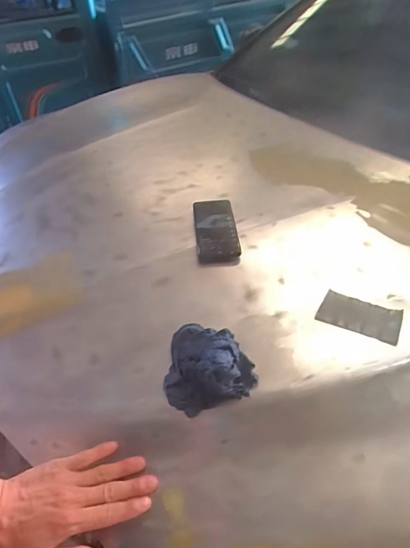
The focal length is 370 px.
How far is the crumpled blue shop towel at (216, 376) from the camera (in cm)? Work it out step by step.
Edge pixels: (163, 382), (258, 382)
True size across the line of sight: about 12.9 cm
Size in pixels = 258 - 163 = 95 px
Depth = focal length * true size / size in pixels = 370 * 12.9 / 95 = 50.2 cm
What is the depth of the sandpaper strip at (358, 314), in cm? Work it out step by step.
Edge pixels: (321, 303), (400, 330)
True size across the line of sight: about 12.8 cm
Size in pixels = sqrt((400 - 321)^2 + (330 - 303)^2) = 83 px
Depth = focal length * true size / size in pixels = 370 * 12.8 / 83 = 57.1 cm
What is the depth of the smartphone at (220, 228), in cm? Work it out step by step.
Edge pixels: (213, 200), (220, 263)
True size across the line of sight: about 12.0 cm
Size in pixels = sqrt((220 - 213)^2 + (263 - 200)^2) = 63 px
Depth = focal length * true size / size in pixels = 370 * 12.0 / 63 = 70.5 cm
